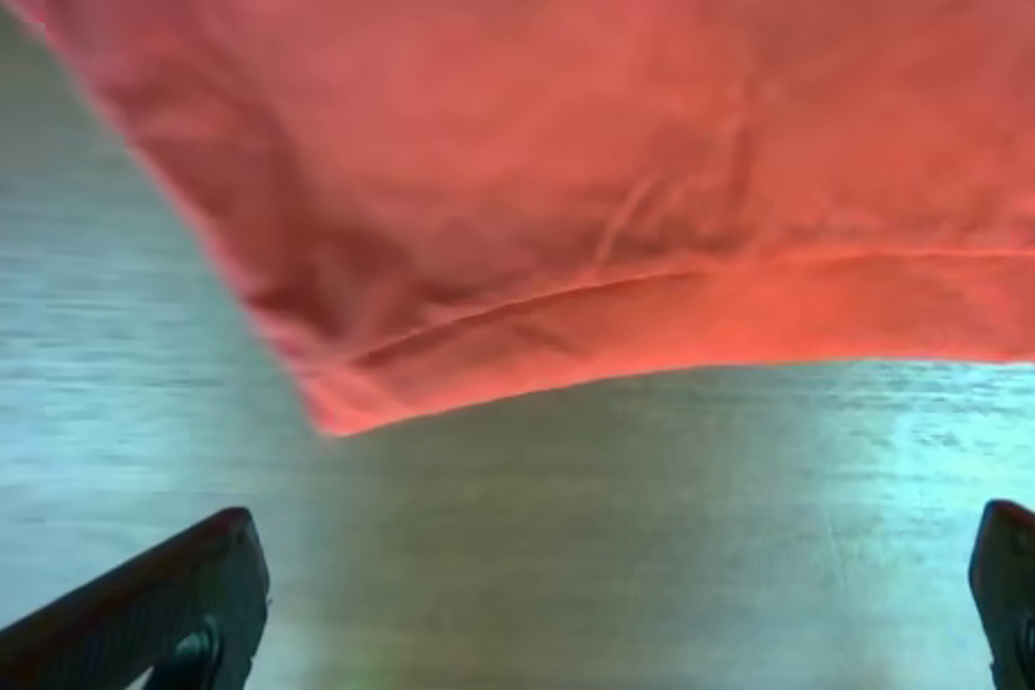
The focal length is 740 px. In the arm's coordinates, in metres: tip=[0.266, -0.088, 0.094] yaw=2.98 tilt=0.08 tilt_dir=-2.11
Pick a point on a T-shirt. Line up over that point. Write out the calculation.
T-shirt: at (573, 129)
Going straight down, the gripper lands at: (609, 278)
Error right in the picture ≈ -0.008 m
Error up in the picture ≈ 0.036 m
Picture right, in the arm's axes = (cos(yaw), sin(yaw)) = (cos(2.98), sin(2.98)) = (-0.987, 0.161)
Picture up, in the arm's axes = (-sin(yaw), cos(yaw)) = (-0.161, -0.987)
Move = error right · picture right + error up · picture up = -0.008 · (-0.987, 0.161) + 0.036 · (-0.161, -0.987) = (0.002, -0.037) m
New position = tip + move = (0.266, -0.088) + (0.002, -0.037) = (0.268, -0.125) m
Length of the move = √(0.002² + (-0.037)²) = 0.037 m
Lined up before moving (within 0.02 m)? 0.037 ≥ 0.02, so no
